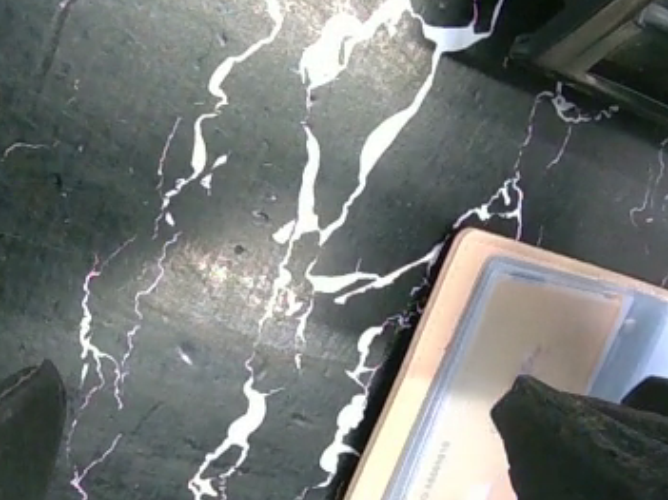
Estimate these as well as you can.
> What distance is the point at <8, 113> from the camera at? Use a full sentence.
The point at <8, 113> sits 6.8 inches from the camera.
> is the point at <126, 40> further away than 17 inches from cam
nope
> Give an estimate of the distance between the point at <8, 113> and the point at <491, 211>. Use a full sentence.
The actual distance between the point at <8, 113> and the point at <491, 211> is close to 5.4 inches.
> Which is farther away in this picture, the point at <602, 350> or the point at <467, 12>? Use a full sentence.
Of the point at <602, 350> and the point at <467, 12>, the one farther from the camera is the point at <602, 350>.
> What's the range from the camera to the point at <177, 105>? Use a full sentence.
The distance between the lens and the point at <177, 105> is 7.3 inches.
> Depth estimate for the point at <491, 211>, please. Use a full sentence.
The depth of the point at <491, 211> is 9.0 inches.
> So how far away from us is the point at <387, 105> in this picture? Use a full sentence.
Looking through the camera, the point at <387, 105> is about 8.1 inches away.
